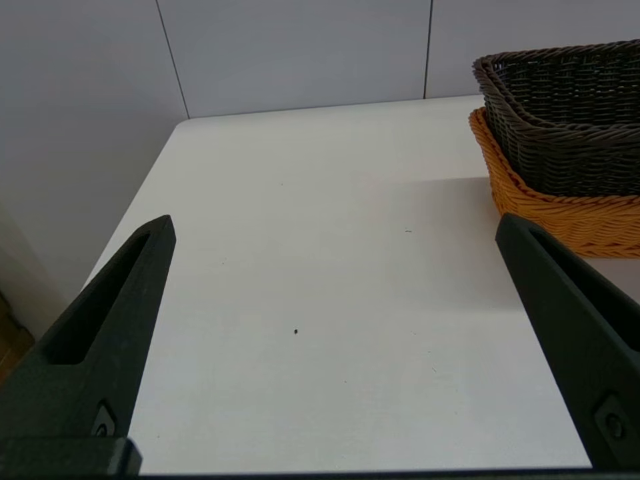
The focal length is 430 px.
The distance between the lens and pixel (x=171, y=73) is 682 millimetres.
Measured from the camera, pixel (x=3, y=81) is 684 millimetres away.
Measured from the camera, pixel (x=387, y=435) is 293 millimetres away.
Pixel (x=109, y=112) has a depth from the camera of 722 millimetres.
The depth at pixel (x=315, y=403) is 313 millimetres.
Pixel (x=163, y=129) appears at a camera distance of 744 millimetres.
